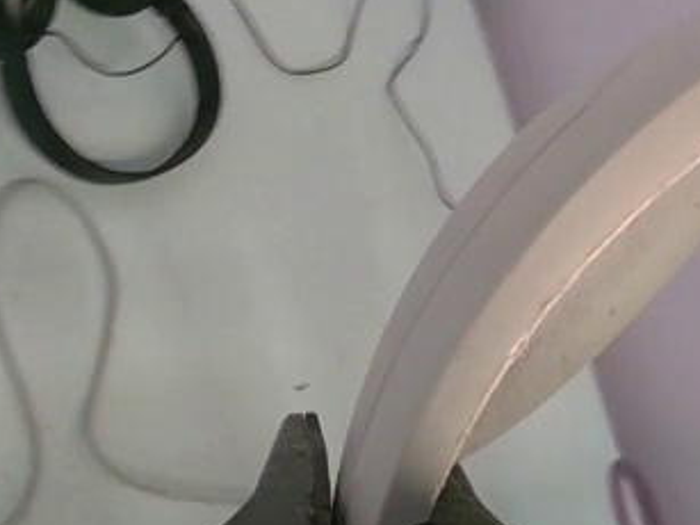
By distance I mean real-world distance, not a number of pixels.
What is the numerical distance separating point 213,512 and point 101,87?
0.931 ft

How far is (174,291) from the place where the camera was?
63.4 centimetres

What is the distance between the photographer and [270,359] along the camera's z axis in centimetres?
66.5

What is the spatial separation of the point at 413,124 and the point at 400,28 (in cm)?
10.3

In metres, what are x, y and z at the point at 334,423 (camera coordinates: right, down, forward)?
(-0.010, 0.113, 0.681)

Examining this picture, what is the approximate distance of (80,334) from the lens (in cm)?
57.7

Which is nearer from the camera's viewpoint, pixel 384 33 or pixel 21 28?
pixel 21 28

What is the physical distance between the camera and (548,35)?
101.9cm

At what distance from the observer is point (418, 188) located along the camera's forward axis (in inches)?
33.41

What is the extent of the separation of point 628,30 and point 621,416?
0.377m

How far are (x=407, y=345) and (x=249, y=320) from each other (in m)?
0.569

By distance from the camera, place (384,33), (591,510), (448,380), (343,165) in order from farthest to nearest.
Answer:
(384,33) → (591,510) → (343,165) → (448,380)

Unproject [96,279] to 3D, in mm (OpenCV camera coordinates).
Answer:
(-152, 11, 600)

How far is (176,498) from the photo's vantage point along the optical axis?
57.5 cm

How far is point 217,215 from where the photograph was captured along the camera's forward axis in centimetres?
68.3

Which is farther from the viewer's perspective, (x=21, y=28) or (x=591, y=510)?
(x=591, y=510)

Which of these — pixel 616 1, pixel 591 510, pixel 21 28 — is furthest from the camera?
pixel 616 1

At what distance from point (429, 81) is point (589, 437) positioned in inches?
14.22

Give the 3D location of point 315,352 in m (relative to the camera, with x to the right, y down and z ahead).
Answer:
(-0.023, 0.064, 0.695)

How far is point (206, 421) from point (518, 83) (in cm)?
58.5

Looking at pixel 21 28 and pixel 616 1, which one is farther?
pixel 616 1

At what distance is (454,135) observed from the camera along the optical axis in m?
0.920

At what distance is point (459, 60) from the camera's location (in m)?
0.973
